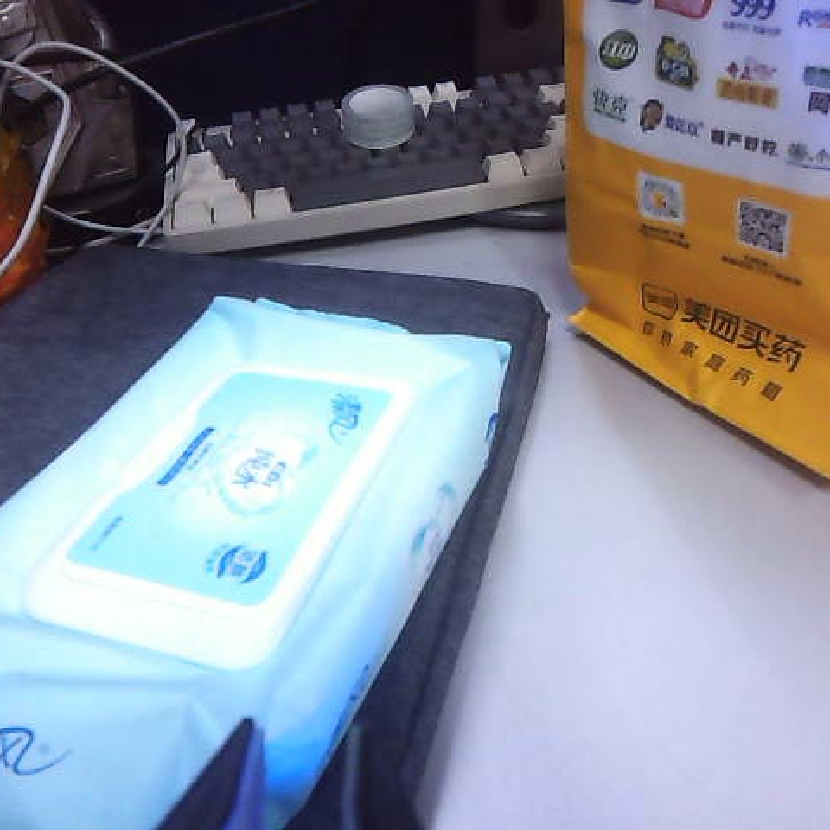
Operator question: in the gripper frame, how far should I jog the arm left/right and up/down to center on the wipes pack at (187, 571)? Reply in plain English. The in-plane displacement from the gripper axis to the wipes pack at (187, 571) amounts to 1.6 inches to the left and 2.0 inches down.
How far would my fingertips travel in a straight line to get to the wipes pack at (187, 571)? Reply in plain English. Distance from the claw tips to the wipes pack at (187, 571) is estimated at 4.3 inches.
